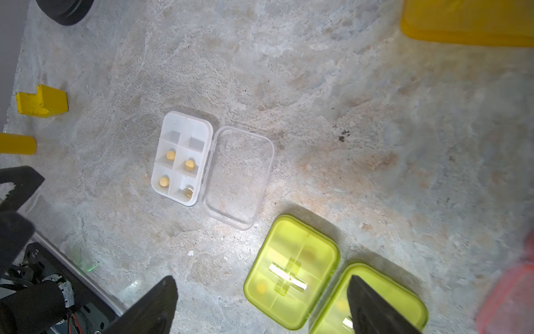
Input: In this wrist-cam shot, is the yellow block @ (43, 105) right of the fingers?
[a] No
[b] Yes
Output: a
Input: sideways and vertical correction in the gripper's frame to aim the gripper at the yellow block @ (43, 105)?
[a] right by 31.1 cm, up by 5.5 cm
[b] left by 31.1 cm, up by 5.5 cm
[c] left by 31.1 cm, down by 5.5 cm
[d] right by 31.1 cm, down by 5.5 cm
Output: b
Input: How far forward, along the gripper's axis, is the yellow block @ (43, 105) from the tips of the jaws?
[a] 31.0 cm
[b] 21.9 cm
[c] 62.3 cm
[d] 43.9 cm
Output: b
